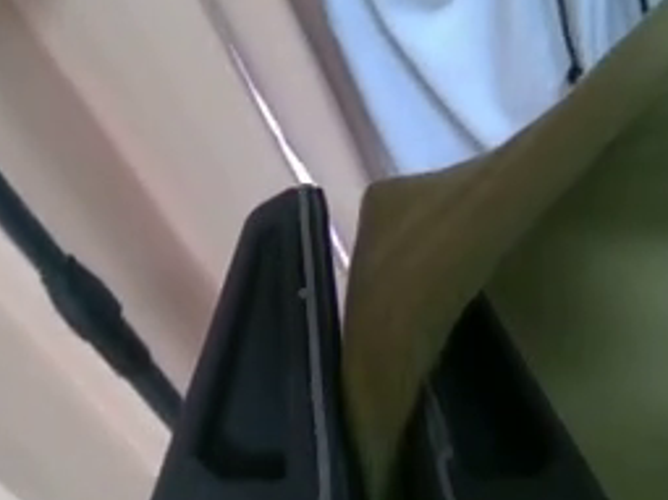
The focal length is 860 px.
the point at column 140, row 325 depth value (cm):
78.3
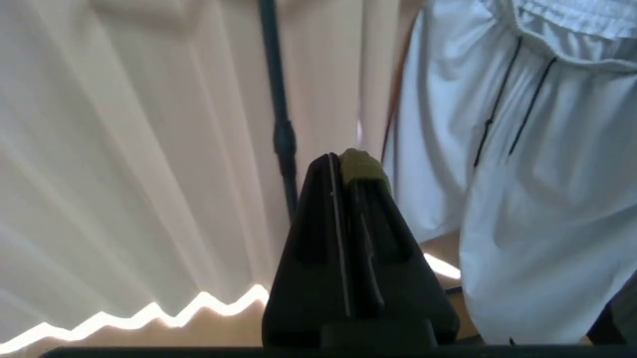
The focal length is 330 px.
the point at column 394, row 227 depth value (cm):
9.2
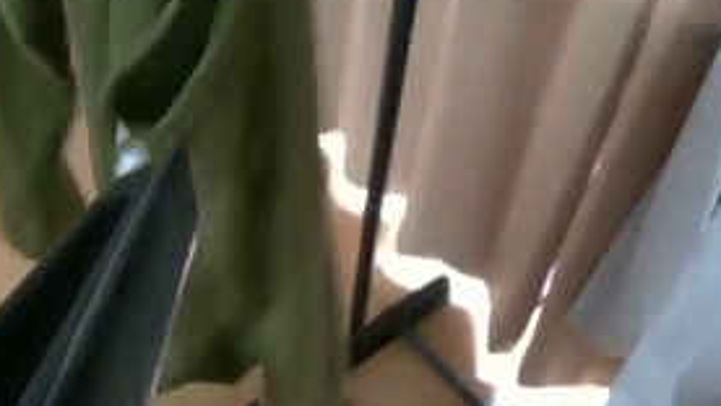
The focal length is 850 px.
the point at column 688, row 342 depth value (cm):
40.1
